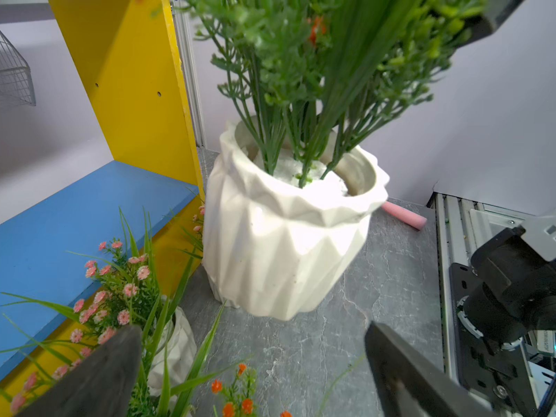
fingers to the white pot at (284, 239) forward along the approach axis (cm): 2
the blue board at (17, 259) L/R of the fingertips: left
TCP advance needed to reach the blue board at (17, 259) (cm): 16
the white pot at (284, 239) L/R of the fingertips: right
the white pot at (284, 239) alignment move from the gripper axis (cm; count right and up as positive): [1, 3]
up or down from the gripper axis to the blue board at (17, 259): down
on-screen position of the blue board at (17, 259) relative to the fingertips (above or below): above
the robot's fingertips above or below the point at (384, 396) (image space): above
